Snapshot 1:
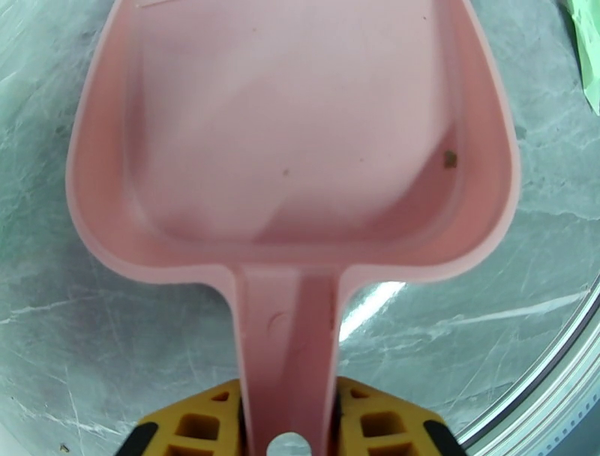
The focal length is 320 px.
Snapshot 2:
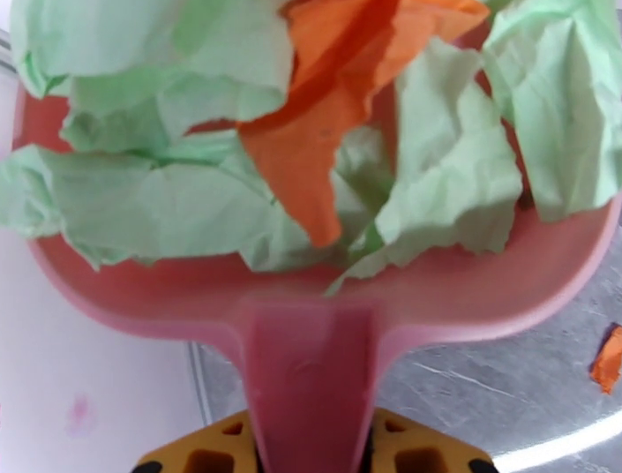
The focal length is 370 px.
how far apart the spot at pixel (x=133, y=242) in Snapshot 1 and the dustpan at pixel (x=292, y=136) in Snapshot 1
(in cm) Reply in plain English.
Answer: Straight-line distance, the spot at pixel (x=133, y=242) in Snapshot 1 to the dustpan at pixel (x=292, y=136) in Snapshot 1: 6.2 cm.
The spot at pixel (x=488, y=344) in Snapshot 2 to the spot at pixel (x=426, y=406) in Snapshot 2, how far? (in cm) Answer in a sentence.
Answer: The distance of the spot at pixel (x=488, y=344) in Snapshot 2 from the spot at pixel (x=426, y=406) in Snapshot 2 is about 9.6 cm.
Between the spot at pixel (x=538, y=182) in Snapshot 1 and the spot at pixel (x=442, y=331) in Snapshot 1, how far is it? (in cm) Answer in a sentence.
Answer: The spot at pixel (x=442, y=331) in Snapshot 1 and the spot at pixel (x=538, y=182) in Snapshot 1 are 8.6 cm apart.
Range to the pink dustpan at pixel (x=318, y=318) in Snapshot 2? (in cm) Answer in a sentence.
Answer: The z-distance from the camera to the pink dustpan at pixel (x=318, y=318) in Snapshot 2 is 6.5 cm.
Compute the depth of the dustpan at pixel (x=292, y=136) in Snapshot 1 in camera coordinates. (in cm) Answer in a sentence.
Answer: Seen from the camera, the dustpan at pixel (x=292, y=136) in Snapshot 1 lies at a depth of 10.3 cm.
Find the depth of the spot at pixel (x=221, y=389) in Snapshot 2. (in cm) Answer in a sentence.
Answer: The spot at pixel (x=221, y=389) in Snapshot 2 sits 44.8 cm from the camera.
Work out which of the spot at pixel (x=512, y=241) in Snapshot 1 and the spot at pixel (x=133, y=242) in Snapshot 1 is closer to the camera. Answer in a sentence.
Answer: Of the spot at pixel (x=133, y=242) in Snapshot 1 and the spot at pixel (x=512, y=241) in Snapshot 1, the one nearer the lens is the spot at pixel (x=133, y=242) in Snapshot 1.
